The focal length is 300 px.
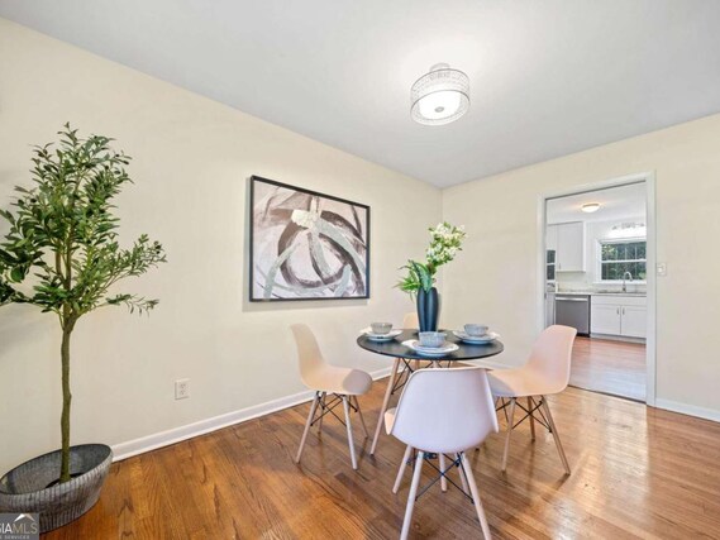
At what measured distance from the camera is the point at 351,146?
119 inches

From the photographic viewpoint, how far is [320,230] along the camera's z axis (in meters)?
2.83

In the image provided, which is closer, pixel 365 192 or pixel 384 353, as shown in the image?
pixel 384 353

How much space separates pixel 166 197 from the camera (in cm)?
203

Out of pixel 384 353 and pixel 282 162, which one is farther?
pixel 282 162

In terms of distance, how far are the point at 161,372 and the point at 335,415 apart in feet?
4.24

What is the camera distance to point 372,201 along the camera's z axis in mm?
3405

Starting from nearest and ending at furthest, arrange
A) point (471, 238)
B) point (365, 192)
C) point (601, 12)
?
point (601, 12)
point (365, 192)
point (471, 238)

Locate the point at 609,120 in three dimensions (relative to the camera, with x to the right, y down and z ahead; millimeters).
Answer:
(2106, -1261, 2473)

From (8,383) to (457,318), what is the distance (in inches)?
162

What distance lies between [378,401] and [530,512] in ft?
4.94

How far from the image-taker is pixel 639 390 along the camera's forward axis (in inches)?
116

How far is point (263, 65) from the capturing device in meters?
1.90

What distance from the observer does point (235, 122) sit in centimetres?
238

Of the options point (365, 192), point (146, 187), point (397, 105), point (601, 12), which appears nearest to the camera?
point (601, 12)

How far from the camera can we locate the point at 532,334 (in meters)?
3.43

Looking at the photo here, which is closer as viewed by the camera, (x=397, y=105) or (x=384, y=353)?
(x=384, y=353)

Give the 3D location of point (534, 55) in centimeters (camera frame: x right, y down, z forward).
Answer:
(104, -128, 175)

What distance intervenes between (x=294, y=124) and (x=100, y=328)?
81.5 inches

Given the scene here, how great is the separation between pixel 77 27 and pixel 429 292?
251 centimetres

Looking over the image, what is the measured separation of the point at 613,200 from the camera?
15.3 ft

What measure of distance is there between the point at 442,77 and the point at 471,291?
9.62ft

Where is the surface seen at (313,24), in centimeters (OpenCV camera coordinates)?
(-25, -132, 159)
